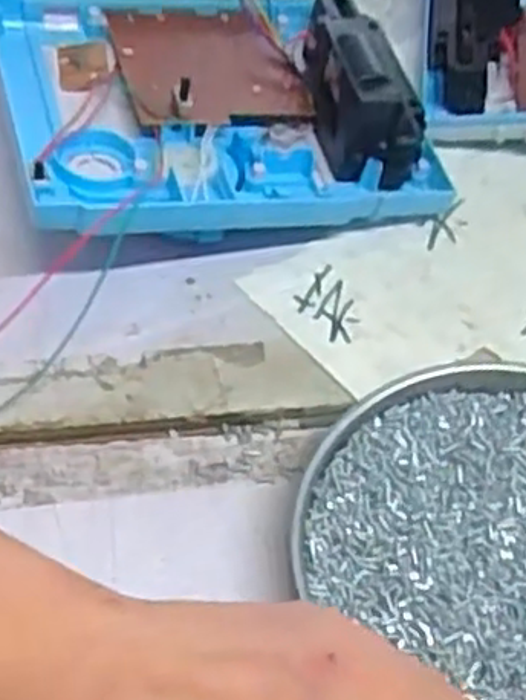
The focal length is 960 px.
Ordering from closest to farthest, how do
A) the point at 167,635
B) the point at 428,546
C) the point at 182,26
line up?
the point at 167,635 → the point at 428,546 → the point at 182,26

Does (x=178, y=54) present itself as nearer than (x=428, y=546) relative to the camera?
No

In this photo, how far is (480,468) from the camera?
33.1 cm

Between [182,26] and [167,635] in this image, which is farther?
[182,26]

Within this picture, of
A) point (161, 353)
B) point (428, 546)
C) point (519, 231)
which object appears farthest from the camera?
point (519, 231)

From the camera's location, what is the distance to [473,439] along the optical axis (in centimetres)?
33.6

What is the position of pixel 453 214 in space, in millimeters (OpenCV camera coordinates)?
(78, -54, 404)

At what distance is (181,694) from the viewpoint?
17.5 cm

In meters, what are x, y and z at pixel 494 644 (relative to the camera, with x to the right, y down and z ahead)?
(0.073, 0.093, 0.292)

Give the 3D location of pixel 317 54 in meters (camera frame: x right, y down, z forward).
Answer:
(0.023, -0.117, 0.415)

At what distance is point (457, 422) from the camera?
0.338 m

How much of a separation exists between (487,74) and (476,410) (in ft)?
0.566

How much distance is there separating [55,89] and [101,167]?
52mm

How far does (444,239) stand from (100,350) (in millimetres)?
145

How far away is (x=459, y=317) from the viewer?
0.373 m

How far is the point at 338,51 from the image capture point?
395 mm

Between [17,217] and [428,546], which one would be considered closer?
[428,546]

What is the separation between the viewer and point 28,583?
0.644ft

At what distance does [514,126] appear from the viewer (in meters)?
0.415

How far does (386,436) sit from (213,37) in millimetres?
204

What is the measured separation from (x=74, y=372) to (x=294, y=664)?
19.3 centimetres

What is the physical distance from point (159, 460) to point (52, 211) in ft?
0.303

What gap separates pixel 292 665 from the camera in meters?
0.187
